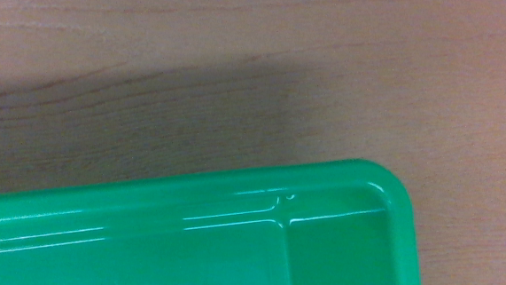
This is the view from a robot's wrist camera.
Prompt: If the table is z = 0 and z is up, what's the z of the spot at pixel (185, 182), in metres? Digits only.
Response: 0.129

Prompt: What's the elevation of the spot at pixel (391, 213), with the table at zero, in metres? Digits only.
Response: 0.132

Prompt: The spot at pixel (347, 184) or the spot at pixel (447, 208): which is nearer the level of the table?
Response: spot at pixel (447, 208)

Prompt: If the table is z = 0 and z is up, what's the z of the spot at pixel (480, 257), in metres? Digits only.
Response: 0.000

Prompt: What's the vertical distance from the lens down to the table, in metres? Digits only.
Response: 0.356

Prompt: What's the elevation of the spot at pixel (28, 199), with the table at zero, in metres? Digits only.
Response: 0.129

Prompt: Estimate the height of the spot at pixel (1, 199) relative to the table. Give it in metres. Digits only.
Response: 0.128

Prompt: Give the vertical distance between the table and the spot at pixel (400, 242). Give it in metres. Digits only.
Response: 0.131

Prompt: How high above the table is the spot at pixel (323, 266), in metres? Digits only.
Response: 0.056

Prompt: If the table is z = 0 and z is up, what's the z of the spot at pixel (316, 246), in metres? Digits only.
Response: 0.050

